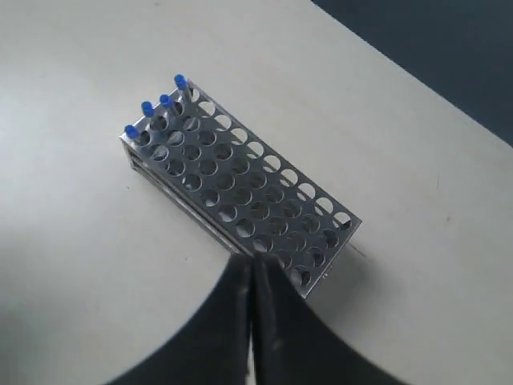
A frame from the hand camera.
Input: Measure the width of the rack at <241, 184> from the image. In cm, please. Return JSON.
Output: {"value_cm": 12.3}
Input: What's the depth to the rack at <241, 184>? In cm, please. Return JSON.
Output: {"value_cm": 44.6}
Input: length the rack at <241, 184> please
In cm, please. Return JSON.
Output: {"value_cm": 26.3}
